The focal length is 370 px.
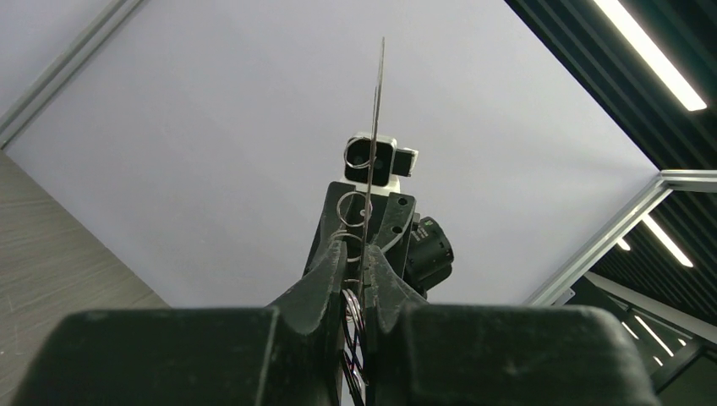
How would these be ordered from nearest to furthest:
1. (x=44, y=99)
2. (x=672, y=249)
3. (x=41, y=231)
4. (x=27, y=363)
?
(x=27, y=363), (x=41, y=231), (x=44, y=99), (x=672, y=249)

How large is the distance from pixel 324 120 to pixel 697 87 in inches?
87.60

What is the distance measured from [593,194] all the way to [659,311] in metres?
4.016

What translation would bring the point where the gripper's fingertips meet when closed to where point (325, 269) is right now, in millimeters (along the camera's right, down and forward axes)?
(-7, 1, -41)

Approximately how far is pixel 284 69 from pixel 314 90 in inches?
2.83

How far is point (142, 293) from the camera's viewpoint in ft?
2.285

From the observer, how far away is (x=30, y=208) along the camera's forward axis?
637 mm

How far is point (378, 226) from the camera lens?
0.291 meters

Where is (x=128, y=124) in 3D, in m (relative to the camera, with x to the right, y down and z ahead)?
(-0.462, -0.162, 0.728)

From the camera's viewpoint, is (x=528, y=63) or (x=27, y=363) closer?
(x=27, y=363)

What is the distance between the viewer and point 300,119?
29.11 inches

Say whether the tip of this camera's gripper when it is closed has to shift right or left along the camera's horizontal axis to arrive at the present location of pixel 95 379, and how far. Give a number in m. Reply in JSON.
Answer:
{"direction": "left", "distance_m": 0.019}

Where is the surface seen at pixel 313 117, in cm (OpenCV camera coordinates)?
(-9.1, -17.7, 74.0)

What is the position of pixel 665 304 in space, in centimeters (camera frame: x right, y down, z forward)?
(315.6, 102.1, 370.4)

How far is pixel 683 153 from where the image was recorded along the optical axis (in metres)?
2.227

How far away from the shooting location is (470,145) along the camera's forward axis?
75.9 cm

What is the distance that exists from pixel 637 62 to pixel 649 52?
130mm

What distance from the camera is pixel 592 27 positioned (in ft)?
7.133

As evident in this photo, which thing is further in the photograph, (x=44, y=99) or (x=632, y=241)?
(x=632, y=241)

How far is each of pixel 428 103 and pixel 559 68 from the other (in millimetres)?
283

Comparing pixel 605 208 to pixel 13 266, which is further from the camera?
pixel 605 208

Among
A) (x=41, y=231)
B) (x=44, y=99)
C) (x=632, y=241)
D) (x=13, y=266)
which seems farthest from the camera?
(x=632, y=241)

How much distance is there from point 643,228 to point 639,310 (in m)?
1.215

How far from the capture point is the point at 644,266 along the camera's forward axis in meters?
3.548

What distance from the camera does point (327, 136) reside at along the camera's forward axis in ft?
2.443

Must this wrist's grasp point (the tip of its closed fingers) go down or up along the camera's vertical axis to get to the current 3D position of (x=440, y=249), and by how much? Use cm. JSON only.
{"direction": "down", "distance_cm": 2.7}

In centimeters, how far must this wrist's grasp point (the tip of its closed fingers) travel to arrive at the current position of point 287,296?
6.3
